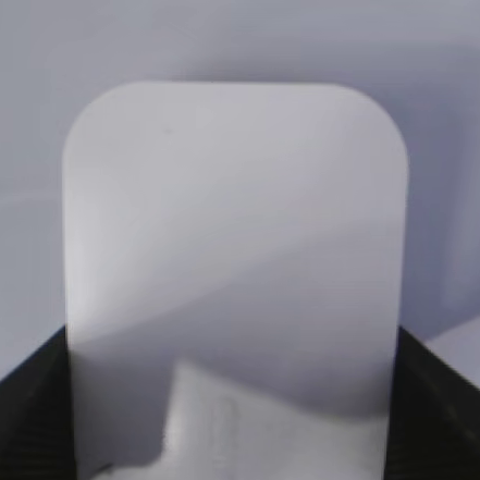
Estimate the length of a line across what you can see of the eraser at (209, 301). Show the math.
Physical span ≈ 6.1 cm
Edges: (65, 301), (398, 301)
Span in pixels = 398 - 65 = 333 px
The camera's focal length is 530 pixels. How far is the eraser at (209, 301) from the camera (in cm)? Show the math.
Distance from the camera = focal length × physical span / span in pixels = 530 × 6.1 / 333 = 9.7 cm
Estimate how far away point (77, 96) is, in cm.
13.0
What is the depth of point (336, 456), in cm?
10.2
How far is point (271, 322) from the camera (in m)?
0.098
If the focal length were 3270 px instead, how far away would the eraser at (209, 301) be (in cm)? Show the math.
Distance from the camera = focal length × physical span / span in pixels = 3270 × 6.1 / 333 = 59.9 cm
